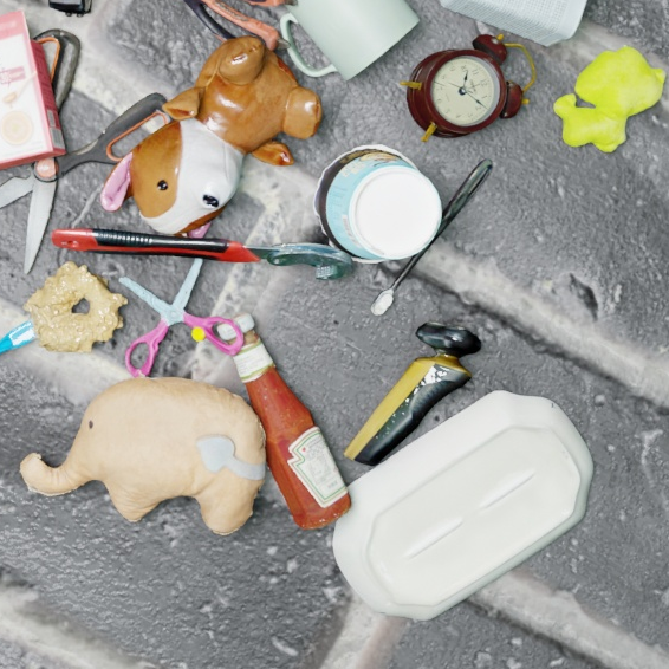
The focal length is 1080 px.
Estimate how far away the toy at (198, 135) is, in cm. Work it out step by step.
Edge pixels: (266, 45), (108, 211)
Actual size ~ 20.2 cm
Size in the image = sqrt((266 - 108)**2 + (211 - 45)**2) = 229 px
Depth = focal length * actual size / size in the image = 1080 * 20.2 / 229 = 95.3 cm
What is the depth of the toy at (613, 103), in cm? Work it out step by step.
Edge pixels: (642, 54), (565, 143)
Actual size ~ 10.8 cm
Size in the image = sqrt((642 - 565)**2 + (143 - 54)**2) = 118 px
Depth = focal length * actual size / size in the image = 1080 * 10.8 / 118 = 98.8 cm
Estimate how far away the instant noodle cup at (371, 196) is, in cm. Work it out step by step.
Edge pixels: (315, 205), (442, 205)
Actual size ~ 11.3 cm
Size in the image = 442 - 315 = 127 px
Depth = focal length * actual size / size in the image = 1080 * 11.3 / 127 = 96.1 cm
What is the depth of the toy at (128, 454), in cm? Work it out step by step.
Edge pixels: (23, 457), (258, 493)
Actual size ~ 21.8 cm
Size in the image = sqrt((258 - 23)**2 + (493 - 457)**2) = 238 px
Depth = focal length * actual size / size in the image = 1080 * 21.8 / 238 = 98.9 cm
